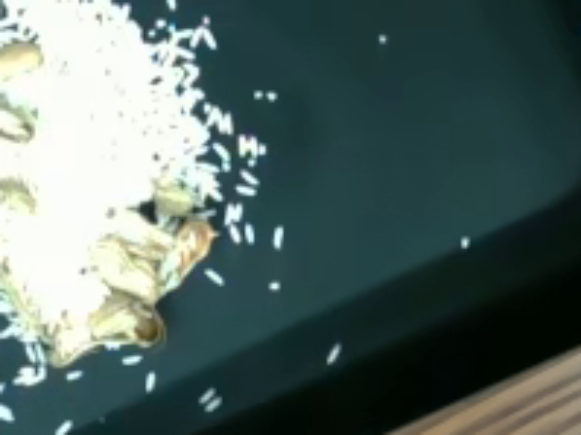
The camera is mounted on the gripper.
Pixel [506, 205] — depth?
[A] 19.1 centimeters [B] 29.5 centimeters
B
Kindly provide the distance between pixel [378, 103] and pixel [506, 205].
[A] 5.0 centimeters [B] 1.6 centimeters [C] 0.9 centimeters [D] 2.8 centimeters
A
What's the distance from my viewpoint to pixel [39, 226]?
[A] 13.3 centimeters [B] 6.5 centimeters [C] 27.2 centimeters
C
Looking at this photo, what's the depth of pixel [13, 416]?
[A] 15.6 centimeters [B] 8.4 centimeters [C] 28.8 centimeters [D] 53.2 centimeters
C
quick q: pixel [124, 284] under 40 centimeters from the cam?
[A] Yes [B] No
A
